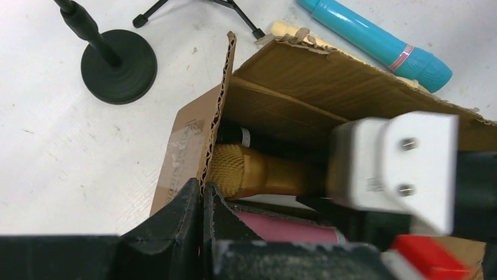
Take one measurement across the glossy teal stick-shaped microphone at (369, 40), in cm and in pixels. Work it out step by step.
True span ≈ 3.7 cm
Edge pixels: (364, 51), (378, 26)
Span in pixels = √((378 - 364)² + (51 - 26)²) = 29 px
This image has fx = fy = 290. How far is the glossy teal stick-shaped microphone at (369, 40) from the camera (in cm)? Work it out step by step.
Distance from the camera = focal length · true span / span in pixels = 290 · 3.7 / 29 = 37.0 cm
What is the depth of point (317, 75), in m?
0.169
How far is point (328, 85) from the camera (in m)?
0.177
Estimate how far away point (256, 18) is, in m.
0.430
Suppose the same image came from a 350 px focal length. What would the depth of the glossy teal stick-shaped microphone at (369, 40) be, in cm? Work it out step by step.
Distance from the camera = focal length · true span / span in pixels = 350 · 3.7 / 29 = 44.7 cm
